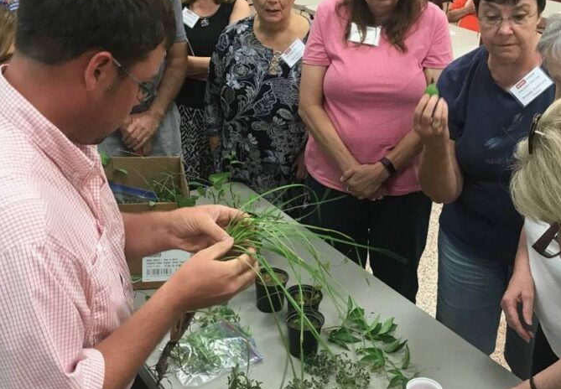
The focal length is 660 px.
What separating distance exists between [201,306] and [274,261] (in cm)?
63

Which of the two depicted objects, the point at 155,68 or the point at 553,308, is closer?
the point at 155,68

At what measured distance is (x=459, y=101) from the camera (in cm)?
201

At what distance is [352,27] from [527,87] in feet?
2.34

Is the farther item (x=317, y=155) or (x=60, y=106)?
(x=317, y=155)

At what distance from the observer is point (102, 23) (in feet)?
3.14

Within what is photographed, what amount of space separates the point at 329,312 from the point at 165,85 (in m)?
1.41

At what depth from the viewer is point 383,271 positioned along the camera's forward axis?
97.9 inches

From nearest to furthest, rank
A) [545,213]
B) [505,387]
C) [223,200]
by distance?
[545,213], [505,387], [223,200]

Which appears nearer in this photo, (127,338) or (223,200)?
(127,338)

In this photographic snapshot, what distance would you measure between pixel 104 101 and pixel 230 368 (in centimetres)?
83

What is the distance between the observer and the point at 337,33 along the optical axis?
2.36 meters

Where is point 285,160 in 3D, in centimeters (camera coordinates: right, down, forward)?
(2, -14, 265)

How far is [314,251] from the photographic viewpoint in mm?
1647

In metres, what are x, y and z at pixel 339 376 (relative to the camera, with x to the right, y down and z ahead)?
(0.14, 0.42, 1.55)

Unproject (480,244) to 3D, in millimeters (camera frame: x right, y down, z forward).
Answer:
(608, 152, 2009)

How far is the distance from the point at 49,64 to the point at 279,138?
5.49 ft

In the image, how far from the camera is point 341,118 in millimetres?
2376

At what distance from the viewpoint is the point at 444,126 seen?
1.85m

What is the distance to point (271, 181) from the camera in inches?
105

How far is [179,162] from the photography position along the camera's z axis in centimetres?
212

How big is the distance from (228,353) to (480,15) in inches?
47.3

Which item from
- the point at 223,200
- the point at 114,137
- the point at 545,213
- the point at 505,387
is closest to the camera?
the point at 545,213
